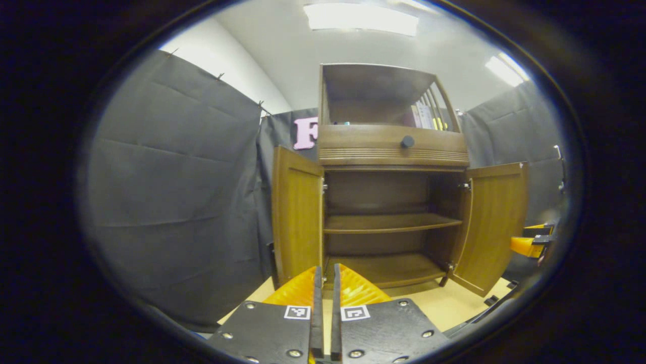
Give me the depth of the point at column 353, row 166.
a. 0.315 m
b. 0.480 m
b
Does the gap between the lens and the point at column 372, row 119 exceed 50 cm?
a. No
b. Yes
b
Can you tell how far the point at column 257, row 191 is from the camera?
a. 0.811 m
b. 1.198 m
b
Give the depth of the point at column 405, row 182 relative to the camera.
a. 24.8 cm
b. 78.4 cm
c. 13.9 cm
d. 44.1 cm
b
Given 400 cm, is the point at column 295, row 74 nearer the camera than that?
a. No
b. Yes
b
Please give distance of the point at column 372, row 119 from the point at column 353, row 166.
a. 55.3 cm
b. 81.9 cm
a
